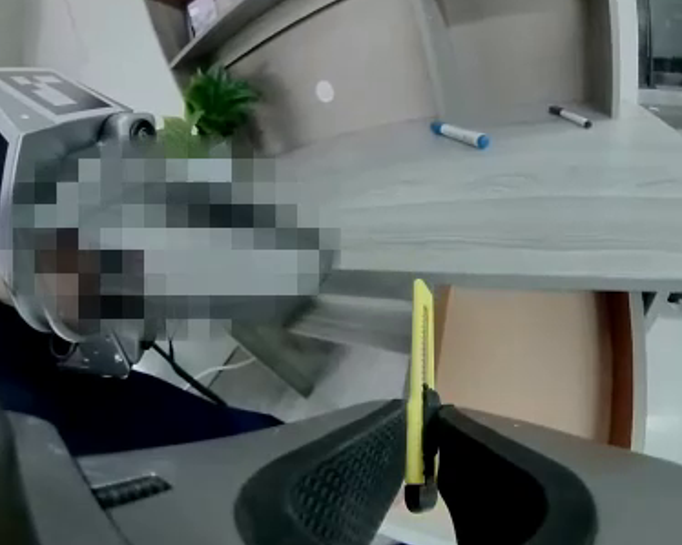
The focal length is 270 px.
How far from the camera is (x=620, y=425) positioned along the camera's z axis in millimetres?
124

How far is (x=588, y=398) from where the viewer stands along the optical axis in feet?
0.545

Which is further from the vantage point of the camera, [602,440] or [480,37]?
[480,37]

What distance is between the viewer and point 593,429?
0.153m

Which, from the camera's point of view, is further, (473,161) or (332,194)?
(332,194)

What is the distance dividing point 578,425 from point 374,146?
0.470 meters

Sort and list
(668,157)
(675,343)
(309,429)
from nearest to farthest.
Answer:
(309,429)
(668,157)
(675,343)

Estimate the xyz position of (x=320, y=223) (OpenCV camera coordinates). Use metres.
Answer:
(-0.022, -0.049, 0.282)

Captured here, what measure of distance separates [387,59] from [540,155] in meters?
0.405

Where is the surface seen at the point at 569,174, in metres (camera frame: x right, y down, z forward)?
(0.188, -0.086, 0.171)

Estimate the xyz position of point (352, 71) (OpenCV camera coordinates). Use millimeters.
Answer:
(2, -421, 512)

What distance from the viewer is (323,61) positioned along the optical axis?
526 millimetres

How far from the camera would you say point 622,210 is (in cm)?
11.8

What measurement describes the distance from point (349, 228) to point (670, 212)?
0.255 meters

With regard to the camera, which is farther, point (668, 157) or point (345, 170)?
point (345, 170)

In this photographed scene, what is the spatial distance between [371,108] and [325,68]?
13.9 cm

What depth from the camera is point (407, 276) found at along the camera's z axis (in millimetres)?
172

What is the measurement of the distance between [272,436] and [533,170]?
0.873 ft

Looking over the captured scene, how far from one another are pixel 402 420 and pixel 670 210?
0.216 m

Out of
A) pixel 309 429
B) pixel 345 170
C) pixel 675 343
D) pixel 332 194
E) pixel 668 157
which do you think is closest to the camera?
pixel 309 429

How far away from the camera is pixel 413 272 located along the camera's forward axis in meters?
0.168

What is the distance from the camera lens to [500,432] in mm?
72

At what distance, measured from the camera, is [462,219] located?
18.6 cm
